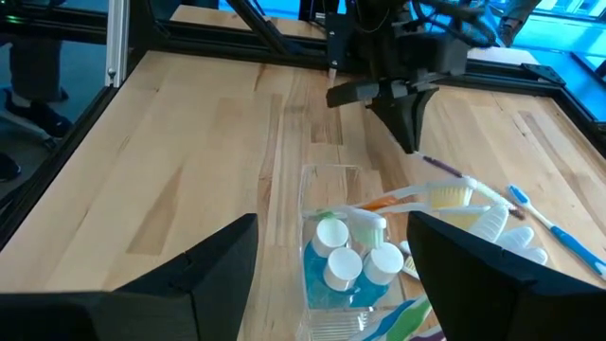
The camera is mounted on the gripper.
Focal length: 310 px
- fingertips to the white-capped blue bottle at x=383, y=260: 11 centimetres.
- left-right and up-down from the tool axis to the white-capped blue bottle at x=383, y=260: Right 4 centimetres, then down 7 centimetres.
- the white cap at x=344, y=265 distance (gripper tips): 10 centimetres.
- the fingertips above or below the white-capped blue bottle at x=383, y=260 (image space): Above.
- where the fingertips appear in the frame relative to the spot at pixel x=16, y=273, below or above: Above.
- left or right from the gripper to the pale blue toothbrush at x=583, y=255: Right.
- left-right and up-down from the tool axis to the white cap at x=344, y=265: Right 1 centimetre, then down 7 centimetres.
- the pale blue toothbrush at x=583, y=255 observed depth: 33 centimetres.
